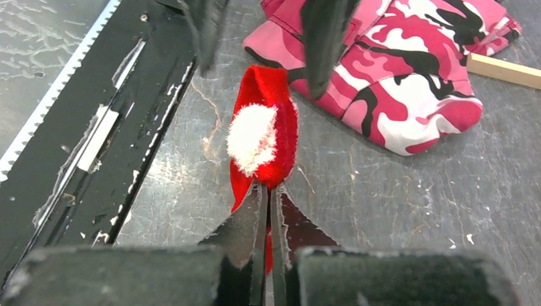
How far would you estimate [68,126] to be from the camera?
354mm

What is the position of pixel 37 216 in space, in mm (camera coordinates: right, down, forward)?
(-214, 58, 317)

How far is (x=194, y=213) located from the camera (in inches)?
13.45

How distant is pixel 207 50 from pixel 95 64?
0.283m

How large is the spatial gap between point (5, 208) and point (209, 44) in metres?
0.283

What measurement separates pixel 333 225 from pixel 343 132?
0.362 feet

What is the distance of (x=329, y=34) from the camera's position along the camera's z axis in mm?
181

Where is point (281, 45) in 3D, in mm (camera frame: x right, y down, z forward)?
(13, -127, 402)

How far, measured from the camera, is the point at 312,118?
0.402 metres

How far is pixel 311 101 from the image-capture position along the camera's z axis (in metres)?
0.410

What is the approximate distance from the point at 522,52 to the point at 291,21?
14.11 inches

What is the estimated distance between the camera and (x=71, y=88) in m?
0.370

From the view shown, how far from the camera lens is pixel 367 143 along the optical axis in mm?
400

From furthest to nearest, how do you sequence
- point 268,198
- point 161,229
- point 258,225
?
1. point 161,229
2. point 268,198
3. point 258,225

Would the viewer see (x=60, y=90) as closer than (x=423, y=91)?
Yes

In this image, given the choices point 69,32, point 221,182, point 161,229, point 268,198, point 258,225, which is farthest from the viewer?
point 69,32

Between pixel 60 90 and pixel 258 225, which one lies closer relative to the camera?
pixel 258 225

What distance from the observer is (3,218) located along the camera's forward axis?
312mm

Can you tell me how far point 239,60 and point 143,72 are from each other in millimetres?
112

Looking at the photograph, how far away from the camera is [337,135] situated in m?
0.399

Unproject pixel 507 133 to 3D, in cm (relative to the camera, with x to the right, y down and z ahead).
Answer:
(30.4, -2.5, 43.5)

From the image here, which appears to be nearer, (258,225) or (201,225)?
(258,225)

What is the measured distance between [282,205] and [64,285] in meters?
0.081
